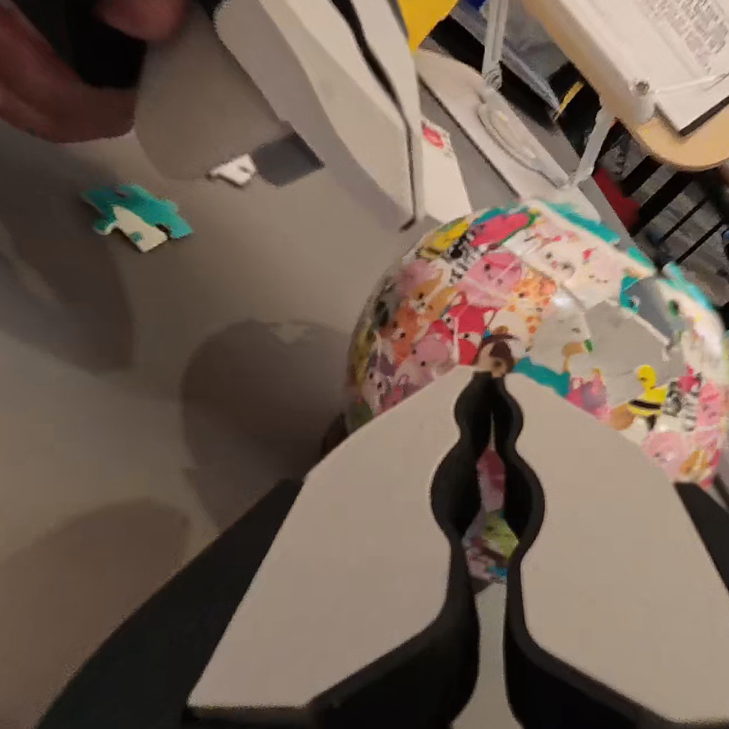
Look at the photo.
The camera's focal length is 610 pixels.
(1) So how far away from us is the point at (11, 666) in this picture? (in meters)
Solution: 0.150
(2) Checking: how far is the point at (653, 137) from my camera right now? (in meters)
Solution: 0.449
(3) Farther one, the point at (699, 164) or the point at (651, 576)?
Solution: point at (699, 164)
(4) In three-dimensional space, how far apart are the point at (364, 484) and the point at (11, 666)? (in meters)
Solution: 0.107
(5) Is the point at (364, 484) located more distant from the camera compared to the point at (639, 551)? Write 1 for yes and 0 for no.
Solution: 1
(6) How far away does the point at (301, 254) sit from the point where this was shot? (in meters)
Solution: 0.313
